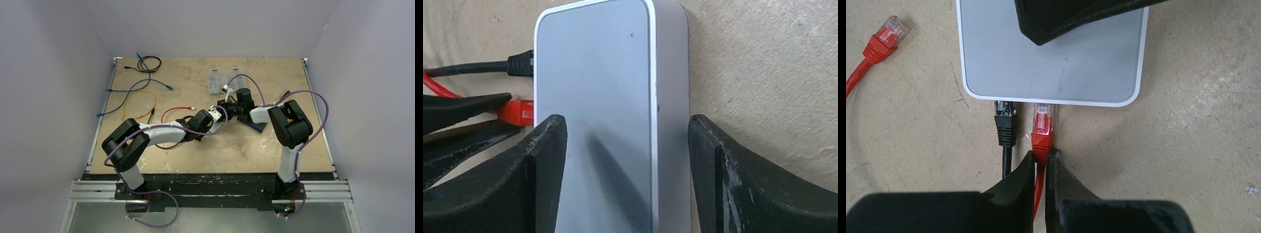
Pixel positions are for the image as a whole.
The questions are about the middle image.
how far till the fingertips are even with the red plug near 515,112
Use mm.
Roughly 46 millimetres.
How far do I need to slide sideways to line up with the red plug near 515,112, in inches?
I'd say 2.3 inches to the left.
